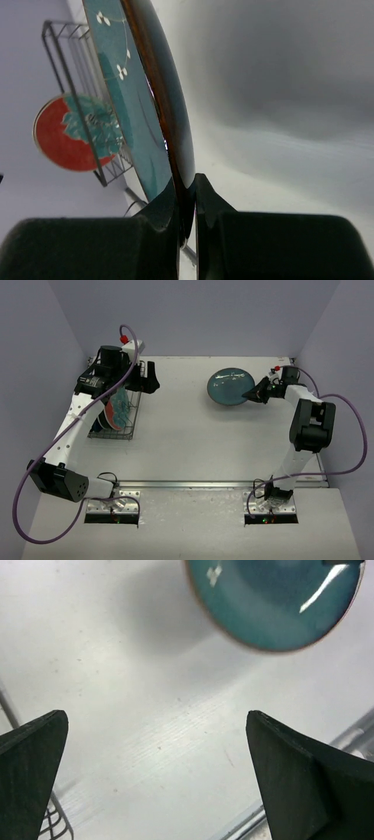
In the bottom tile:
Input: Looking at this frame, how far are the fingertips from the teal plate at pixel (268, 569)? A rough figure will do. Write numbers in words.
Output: twenty-three centimetres
